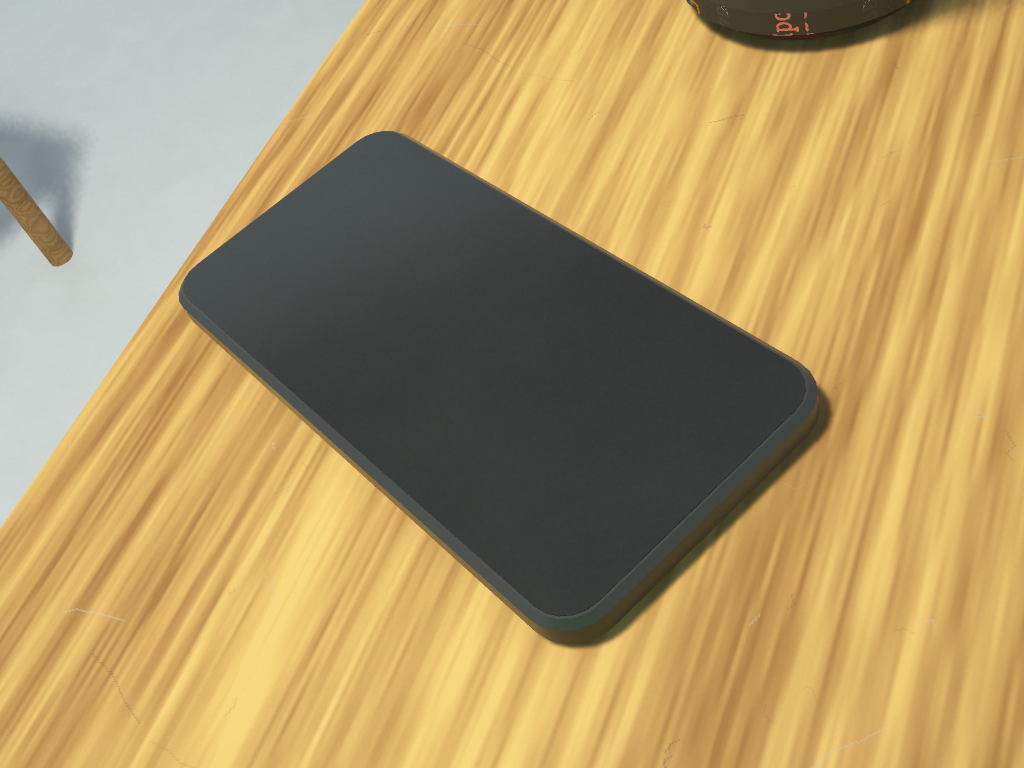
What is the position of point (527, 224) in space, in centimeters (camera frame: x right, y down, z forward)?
(0.3, -3.6, 27.7)

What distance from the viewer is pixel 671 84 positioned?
30.8cm

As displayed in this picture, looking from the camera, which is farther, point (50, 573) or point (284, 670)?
point (50, 573)

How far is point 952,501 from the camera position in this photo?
0.215 m

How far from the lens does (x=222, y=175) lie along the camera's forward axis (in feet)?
4.662

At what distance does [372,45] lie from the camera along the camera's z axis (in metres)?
0.356

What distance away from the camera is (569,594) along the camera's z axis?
214 millimetres

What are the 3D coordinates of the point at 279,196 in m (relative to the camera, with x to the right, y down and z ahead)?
(-0.061, -0.049, 0.323)

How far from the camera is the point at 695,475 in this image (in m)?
0.223

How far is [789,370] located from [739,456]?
21 mm

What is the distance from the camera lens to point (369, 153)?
1.018ft

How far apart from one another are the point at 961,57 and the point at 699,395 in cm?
11.6

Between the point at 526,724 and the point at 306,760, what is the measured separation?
0.040 metres

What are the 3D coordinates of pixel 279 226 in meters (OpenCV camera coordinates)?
(-0.057, -0.039, 0.301)

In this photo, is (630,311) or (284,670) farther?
(630,311)

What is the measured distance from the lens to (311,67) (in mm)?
1513

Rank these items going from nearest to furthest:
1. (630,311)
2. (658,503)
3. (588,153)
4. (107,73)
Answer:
(658,503) < (630,311) < (588,153) < (107,73)

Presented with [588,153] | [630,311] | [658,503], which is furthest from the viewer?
[588,153]

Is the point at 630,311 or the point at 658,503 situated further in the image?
the point at 630,311

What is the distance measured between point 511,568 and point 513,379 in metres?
0.044

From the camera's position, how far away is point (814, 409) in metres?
0.228

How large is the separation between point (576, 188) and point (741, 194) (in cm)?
4.0

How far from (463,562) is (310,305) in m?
0.081
